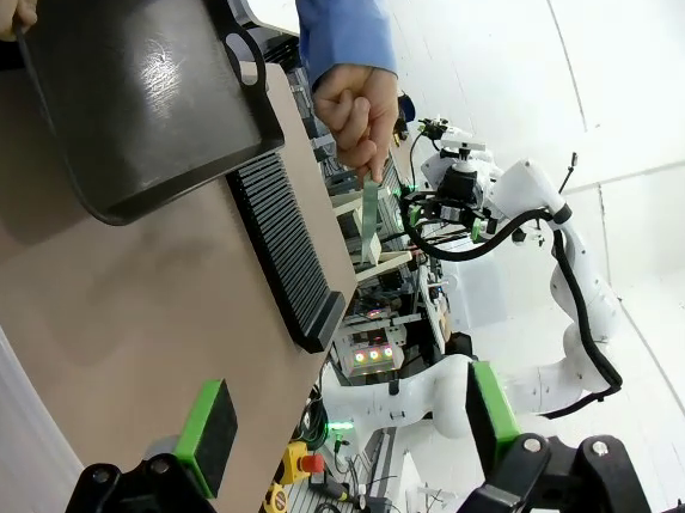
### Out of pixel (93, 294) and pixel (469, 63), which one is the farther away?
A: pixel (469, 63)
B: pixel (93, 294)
A

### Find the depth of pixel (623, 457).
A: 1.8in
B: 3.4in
B

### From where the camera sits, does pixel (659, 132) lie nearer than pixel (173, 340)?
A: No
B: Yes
A

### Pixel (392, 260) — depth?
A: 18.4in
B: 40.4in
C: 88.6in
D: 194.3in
C

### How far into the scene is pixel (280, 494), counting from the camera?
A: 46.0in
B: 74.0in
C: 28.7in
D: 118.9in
C

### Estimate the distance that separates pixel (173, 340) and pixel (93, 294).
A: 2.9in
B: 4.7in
B

